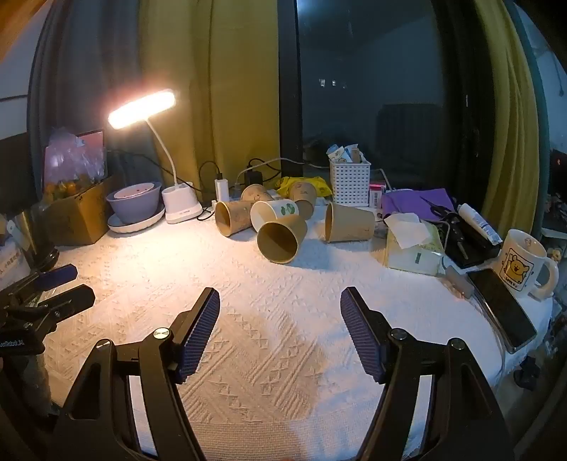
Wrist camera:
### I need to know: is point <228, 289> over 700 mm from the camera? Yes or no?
No

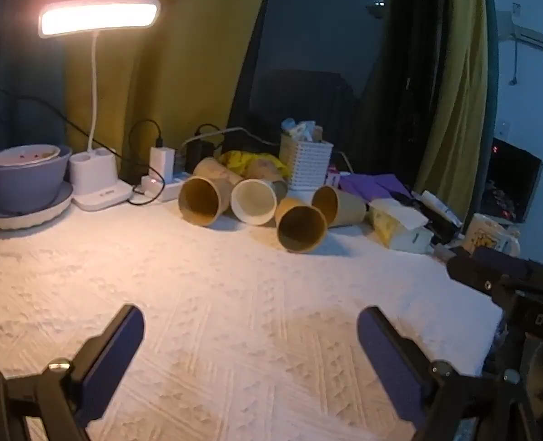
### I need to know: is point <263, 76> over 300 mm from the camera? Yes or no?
Yes

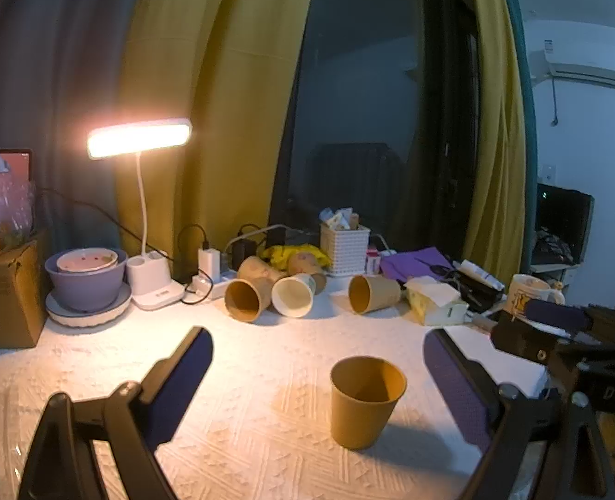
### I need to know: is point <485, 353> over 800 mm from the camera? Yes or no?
No

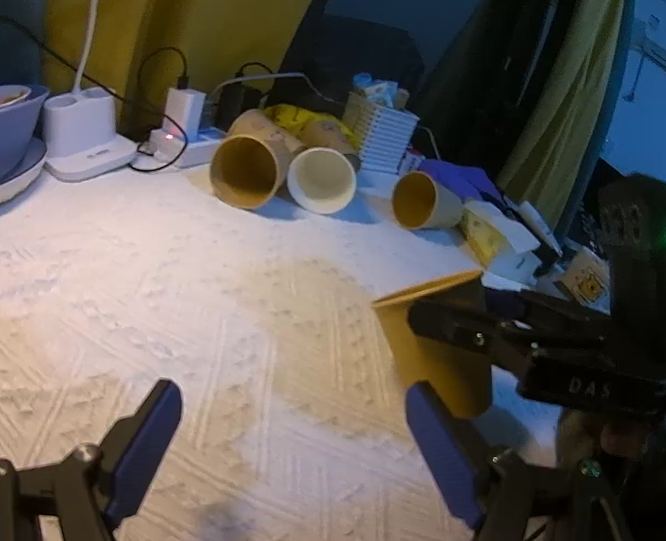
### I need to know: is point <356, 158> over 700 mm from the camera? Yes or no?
No

